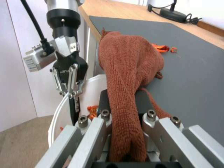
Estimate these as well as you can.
The range from the camera to the rust-brown towel @ <127, 70> is 11.3 cm.
Looking through the camera, the point at <25, 116> is about 95.5 cm away.
The rust-brown towel @ <127, 70> and the point at <32, 39> are 90.1 cm apart.
From where the picture was taken, the point at <117, 143> is about 7.9 cm away.
Seen from the camera, the point at <32, 39> lies at a depth of 78.8 cm.
The z-distance from the camera to the point at <135, 55> is 12.8 cm.
From the look of it, the point at <34, 56> is 20.9 cm from the camera.
